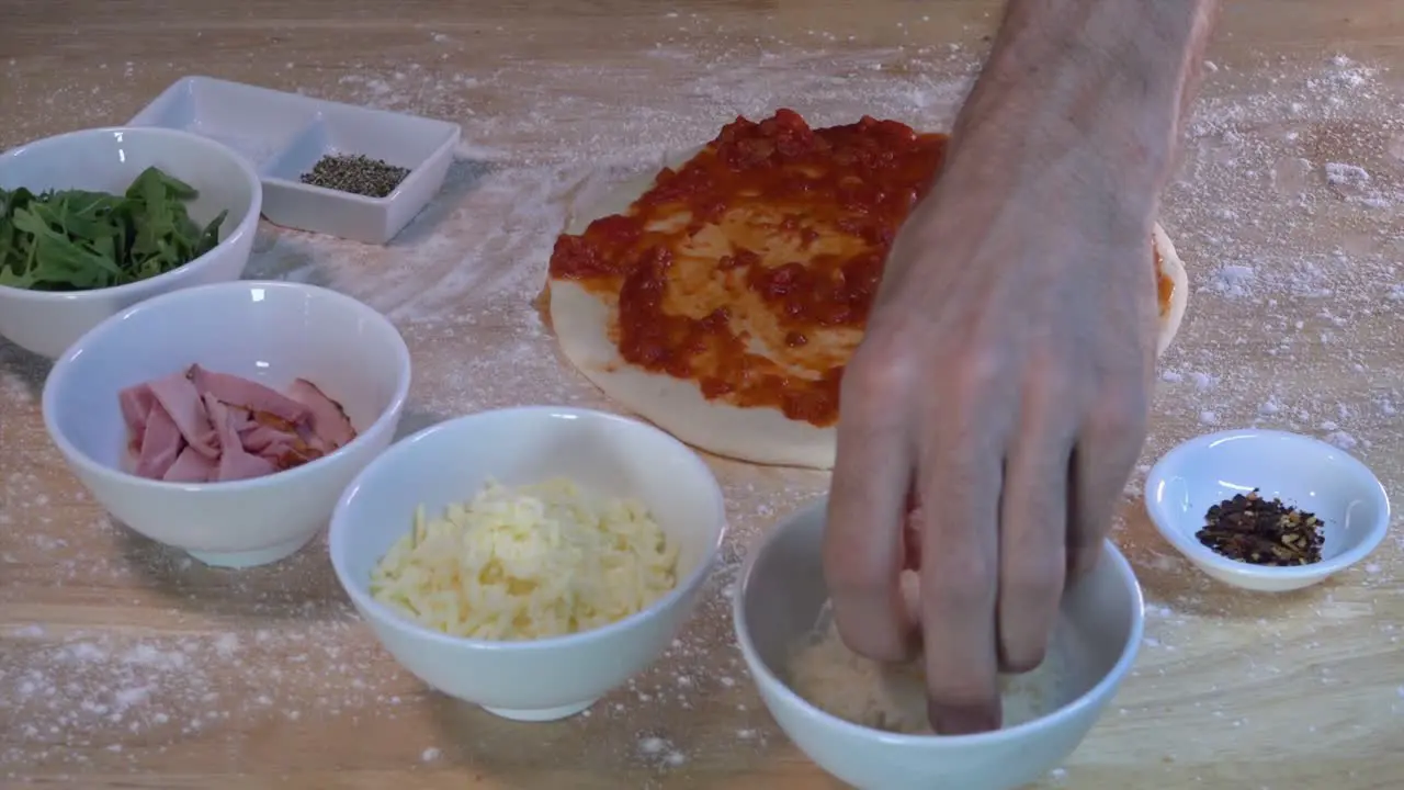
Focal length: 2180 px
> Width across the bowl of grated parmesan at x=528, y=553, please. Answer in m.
0.120 m.
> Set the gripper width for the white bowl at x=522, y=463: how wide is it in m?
0.123 m.
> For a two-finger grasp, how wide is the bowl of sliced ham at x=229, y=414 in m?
0.122 m.
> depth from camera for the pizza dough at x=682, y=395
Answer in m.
0.802 m.
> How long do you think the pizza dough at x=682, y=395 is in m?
0.219 m.
